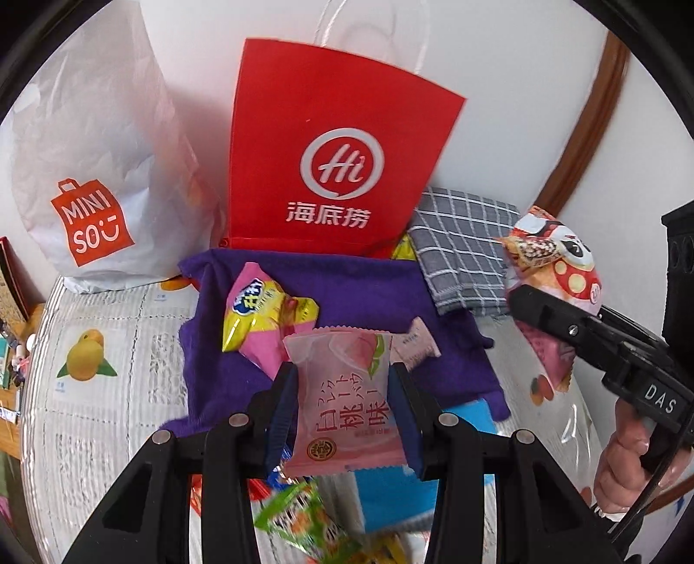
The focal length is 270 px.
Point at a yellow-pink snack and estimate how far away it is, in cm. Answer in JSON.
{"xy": [260, 313], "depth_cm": 22.5}
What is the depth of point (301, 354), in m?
0.120
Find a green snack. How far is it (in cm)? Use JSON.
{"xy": [304, 521], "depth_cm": 14.0}
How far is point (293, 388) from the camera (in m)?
0.110
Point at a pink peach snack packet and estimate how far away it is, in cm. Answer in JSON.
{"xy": [343, 417], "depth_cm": 11.3}
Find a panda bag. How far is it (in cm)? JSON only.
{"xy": [560, 260], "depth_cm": 9.8}
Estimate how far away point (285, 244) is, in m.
0.314
